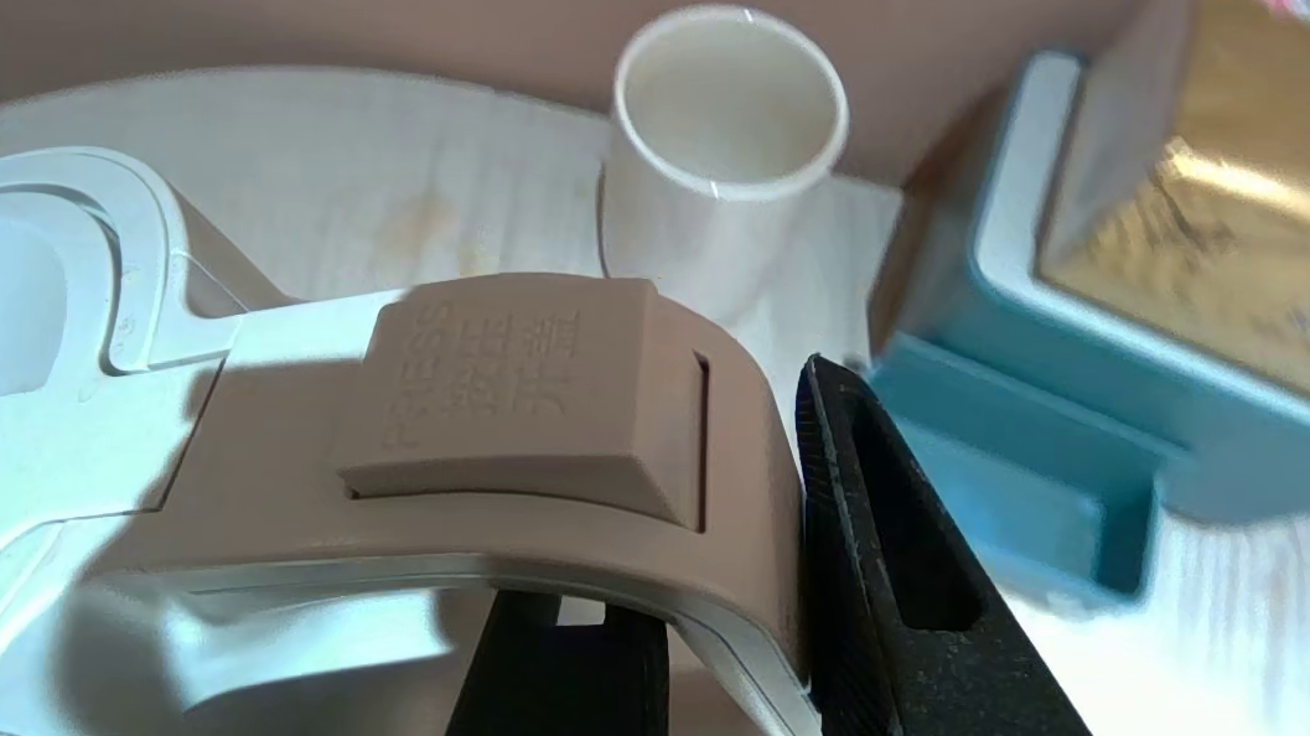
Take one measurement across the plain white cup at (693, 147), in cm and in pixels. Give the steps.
True size ~ 6.2 cm
Opposite edges: (613, 113), (804, 194)
Size in the image = sqrt((804 - 613)**2 + (194 - 113)**2) = 207 px
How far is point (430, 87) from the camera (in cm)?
36.0
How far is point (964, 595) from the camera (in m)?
0.081
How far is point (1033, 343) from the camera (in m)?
0.256
